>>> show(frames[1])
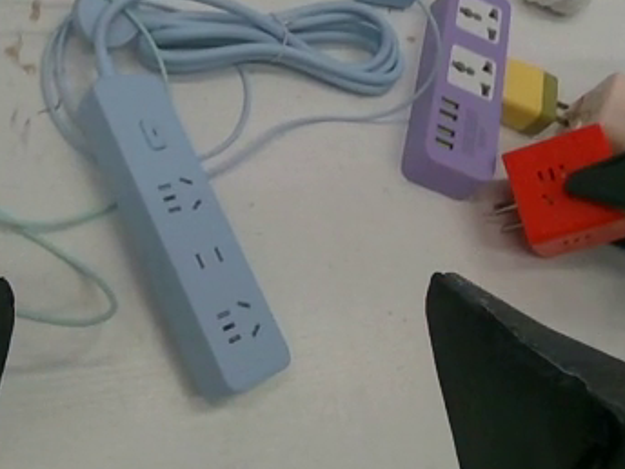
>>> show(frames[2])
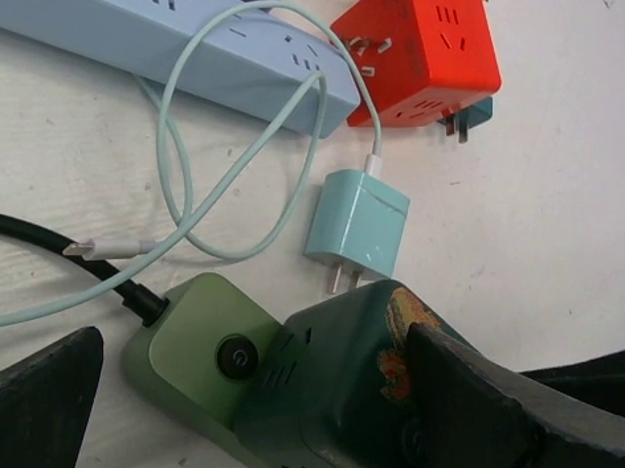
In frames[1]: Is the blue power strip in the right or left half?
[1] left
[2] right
1
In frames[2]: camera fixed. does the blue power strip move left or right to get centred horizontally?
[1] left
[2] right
2
